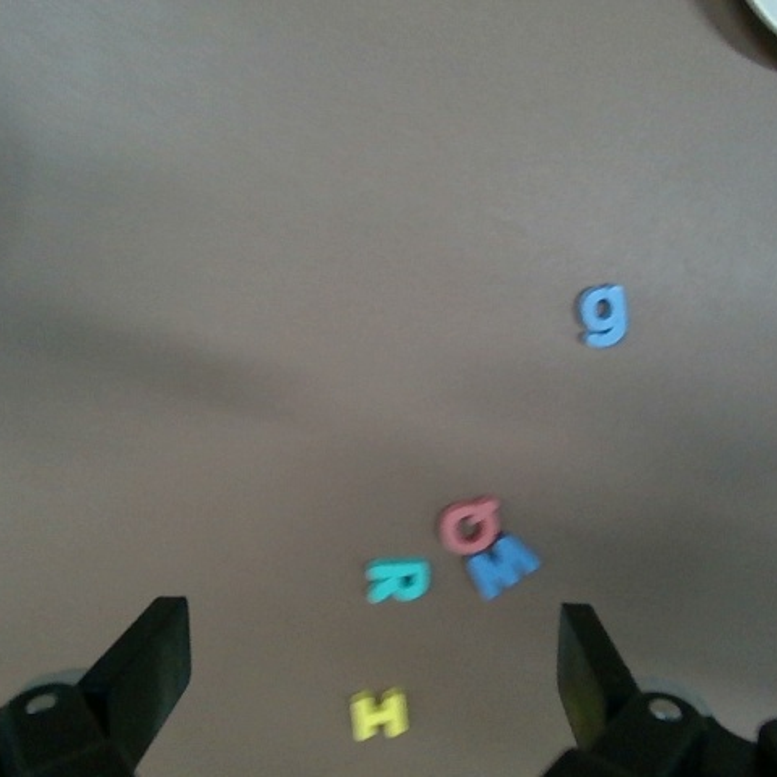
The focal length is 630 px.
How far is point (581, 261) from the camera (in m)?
0.34
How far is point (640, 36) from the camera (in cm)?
31.6
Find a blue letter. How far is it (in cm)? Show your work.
Position in the image: (497, 567)
Edge pixels: (474, 582), (527, 547)
Span in the image = sqrt((527 - 474)**2 + (582 - 547)**2) = 64 px
Physical span ~ 3.9 cm
Depth = focal length * physical span / span in the image = 630 * 3.9 / 64 = 38.4 cm
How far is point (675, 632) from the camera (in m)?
0.41
